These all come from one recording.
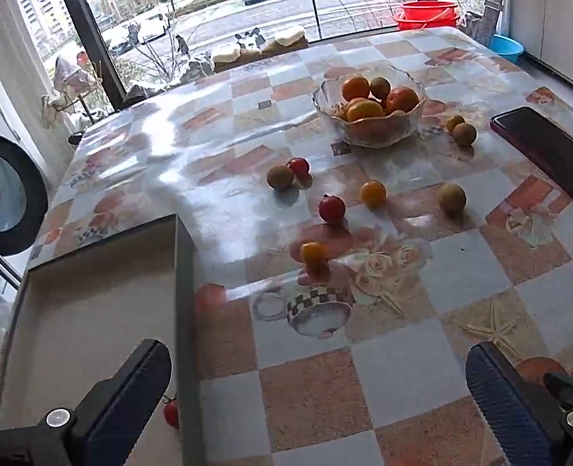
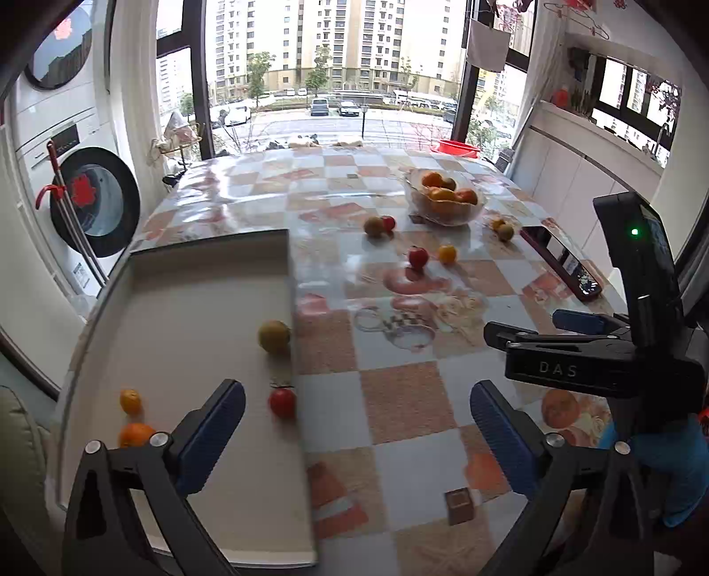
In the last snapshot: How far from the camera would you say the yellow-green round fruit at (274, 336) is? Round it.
8 inches
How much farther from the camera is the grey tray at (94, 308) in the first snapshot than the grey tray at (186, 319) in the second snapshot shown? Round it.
3 inches
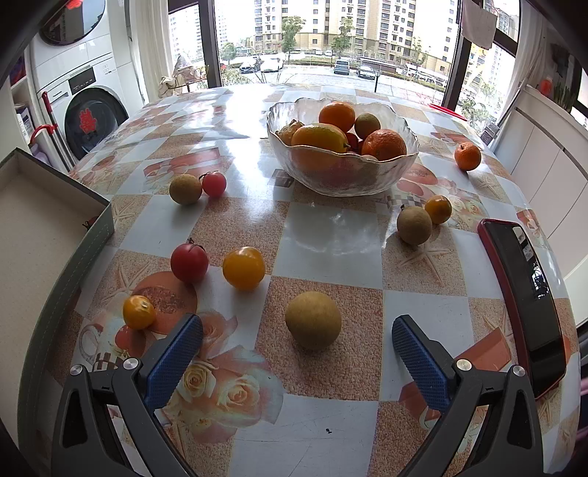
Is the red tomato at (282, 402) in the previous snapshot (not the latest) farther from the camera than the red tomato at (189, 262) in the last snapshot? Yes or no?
Yes
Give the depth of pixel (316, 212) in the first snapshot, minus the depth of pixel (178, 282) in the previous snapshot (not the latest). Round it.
3 inches
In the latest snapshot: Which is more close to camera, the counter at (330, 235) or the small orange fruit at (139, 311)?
The small orange fruit
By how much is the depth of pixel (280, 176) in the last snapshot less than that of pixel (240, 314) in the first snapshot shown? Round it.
3 inches
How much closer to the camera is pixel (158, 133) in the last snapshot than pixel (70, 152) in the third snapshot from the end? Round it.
50 inches
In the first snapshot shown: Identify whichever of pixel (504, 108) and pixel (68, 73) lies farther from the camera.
Pixel (68, 73)
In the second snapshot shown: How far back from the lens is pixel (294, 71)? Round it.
60 inches
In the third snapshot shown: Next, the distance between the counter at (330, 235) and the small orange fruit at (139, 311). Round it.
5 inches
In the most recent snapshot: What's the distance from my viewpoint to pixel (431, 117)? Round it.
12 inches
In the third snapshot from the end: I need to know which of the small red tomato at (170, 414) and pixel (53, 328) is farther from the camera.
Pixel (53, 328)
